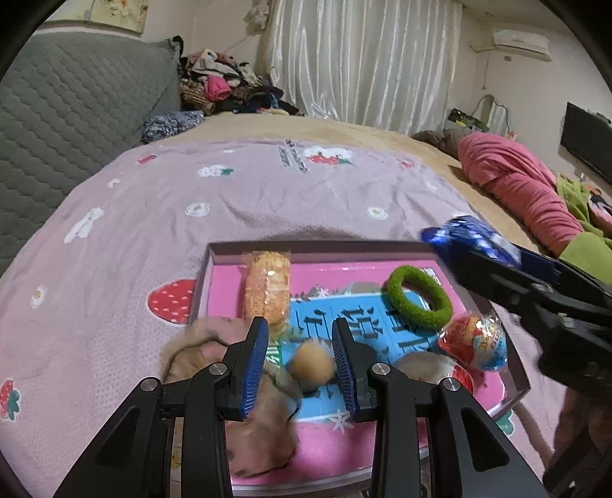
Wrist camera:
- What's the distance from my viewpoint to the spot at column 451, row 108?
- Approx. 2.067 m.
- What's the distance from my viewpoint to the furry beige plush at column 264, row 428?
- Approx. 0.097 m.
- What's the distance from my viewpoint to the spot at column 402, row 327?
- Approx. 0.213 m.
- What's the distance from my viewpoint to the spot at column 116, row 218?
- Approx. 0.277 m.
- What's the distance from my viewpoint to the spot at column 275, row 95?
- Approx. 1.557 m.
